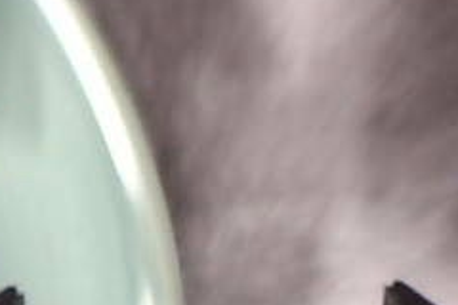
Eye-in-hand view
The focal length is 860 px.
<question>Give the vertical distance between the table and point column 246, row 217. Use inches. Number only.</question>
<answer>0.0</answer>
